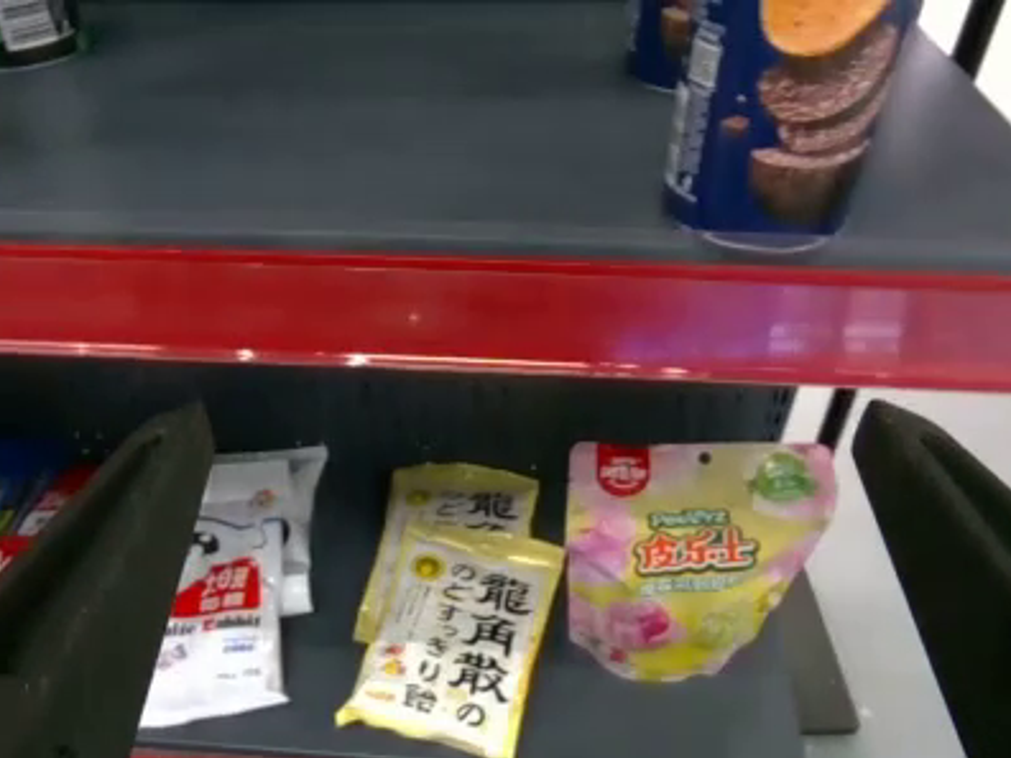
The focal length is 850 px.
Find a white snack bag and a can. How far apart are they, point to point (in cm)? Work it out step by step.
White snack bag: at (215, 680), depth ≈ 63.4 cm
Can: at (792, 59), depth ≈ 24.2 cm
Difference in the image plane ≈ 39.7 cm
Depth difference = 63.4 - 24.2 = 39.2 cm
Distance = √(difference in the image plane² + depth difference²) = √(39.7² + 39.2²) = 55.8 cm
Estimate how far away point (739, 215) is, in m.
0.281
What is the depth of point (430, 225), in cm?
30.0
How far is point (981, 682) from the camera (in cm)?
9.7
